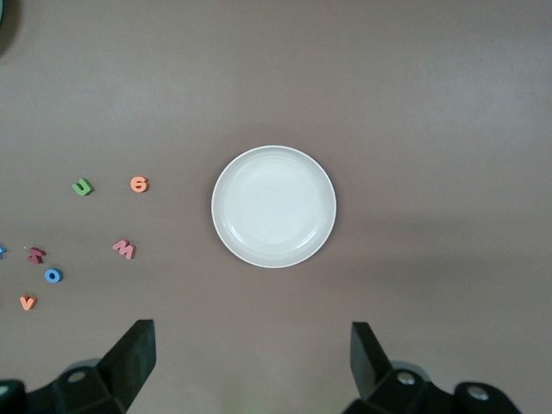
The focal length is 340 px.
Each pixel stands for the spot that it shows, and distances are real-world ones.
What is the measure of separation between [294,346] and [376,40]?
53.1cm

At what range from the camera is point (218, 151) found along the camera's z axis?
539 mm

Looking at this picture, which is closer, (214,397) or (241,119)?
(241,119)

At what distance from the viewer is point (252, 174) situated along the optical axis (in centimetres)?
54.0

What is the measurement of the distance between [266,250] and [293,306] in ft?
0.385

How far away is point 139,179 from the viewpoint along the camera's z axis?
542mm

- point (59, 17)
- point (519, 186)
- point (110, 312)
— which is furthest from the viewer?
point (110, 312)

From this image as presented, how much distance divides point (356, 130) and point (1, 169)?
1.919 ft

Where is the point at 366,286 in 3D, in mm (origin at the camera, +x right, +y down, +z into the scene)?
(154, 137, 582)

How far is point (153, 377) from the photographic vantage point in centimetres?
62.0

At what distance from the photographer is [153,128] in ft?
1.745

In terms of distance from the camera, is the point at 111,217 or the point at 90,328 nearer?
the point at 111,217

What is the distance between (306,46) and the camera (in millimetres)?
508

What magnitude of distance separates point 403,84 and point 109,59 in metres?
0.458

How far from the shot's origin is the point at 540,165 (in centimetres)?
54.1

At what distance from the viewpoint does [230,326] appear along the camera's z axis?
0.598 metres

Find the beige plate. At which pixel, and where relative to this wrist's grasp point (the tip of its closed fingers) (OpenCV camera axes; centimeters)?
[273,206], offset (0.4, -6.3, 38.7)

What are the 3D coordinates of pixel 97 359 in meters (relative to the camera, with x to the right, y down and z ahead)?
(-0.332, 0.278, 0.609)
